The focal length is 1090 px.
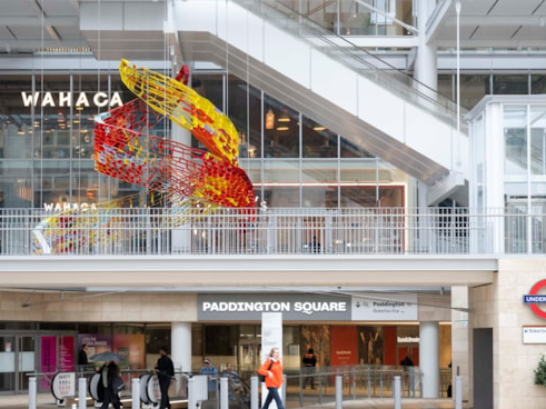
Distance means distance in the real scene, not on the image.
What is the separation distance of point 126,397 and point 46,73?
42.9 ft

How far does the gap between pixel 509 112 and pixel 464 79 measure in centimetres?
1269

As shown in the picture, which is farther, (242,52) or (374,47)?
(374,47)

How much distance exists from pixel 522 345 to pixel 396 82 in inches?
305

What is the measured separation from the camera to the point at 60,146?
120 ft

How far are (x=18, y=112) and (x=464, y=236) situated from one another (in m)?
18.1

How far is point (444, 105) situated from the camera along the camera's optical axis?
27469mm

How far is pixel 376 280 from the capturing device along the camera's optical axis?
24.0m

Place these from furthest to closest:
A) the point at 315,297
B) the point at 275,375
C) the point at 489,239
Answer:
the point at 315,297 > the point at 489,239 > the point at 275,375

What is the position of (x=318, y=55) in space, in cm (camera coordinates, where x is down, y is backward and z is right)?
(-378, -2768, 115)

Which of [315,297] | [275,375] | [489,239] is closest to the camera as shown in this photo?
[275,375]

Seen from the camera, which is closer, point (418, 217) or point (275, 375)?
point (275, 375)

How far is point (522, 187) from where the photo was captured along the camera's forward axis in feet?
81.4

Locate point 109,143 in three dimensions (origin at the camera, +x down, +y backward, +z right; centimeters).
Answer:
(-129, -2324, -347)

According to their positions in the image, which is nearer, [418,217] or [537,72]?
[418,217]

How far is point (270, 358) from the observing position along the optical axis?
20.6m

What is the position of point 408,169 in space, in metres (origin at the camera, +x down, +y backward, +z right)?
(-0.96, -30.04, 3.73)

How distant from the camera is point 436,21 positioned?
101 ft

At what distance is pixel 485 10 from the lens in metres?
29.8

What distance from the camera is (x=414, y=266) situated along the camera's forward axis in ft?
77.3

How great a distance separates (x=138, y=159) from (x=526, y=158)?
28.7ft

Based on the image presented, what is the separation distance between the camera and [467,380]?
29.5 metres

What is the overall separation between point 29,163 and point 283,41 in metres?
12.4
